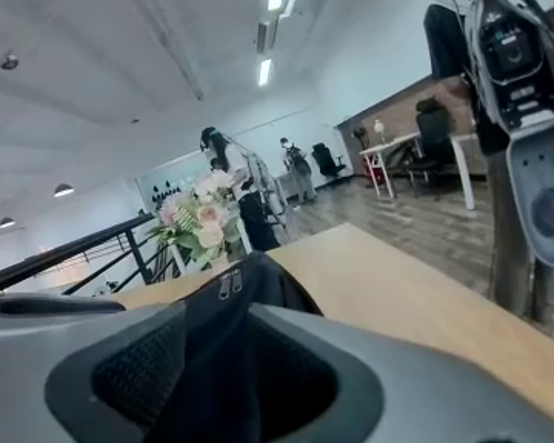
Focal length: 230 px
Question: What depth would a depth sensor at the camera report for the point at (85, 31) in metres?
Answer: 1.67

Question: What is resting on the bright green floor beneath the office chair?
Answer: The floor is greyish-brown, not green.

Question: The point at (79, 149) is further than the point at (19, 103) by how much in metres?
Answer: 2.33

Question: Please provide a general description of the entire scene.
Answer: The photograph shows a tilted view of an office-like room, with a grey gripper and a black zippered fabric item in the foreground at the edge of a table. Beyond them are an arrangement of pale flowers, a black railing, and people wearing equipment. Desks and office chairs stand farther back beneath ceiling lights.

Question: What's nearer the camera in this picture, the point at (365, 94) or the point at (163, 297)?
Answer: point at (163, 297)

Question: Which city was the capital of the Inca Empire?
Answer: The capital of the Inca Empire was Cusco.

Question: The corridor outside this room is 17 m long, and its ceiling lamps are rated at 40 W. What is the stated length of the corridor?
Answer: 17 m

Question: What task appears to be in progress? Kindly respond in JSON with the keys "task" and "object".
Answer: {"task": "handling or positioning an item at a table", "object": "black fabric item with zipper pulls"}

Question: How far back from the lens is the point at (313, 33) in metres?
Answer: 3.51

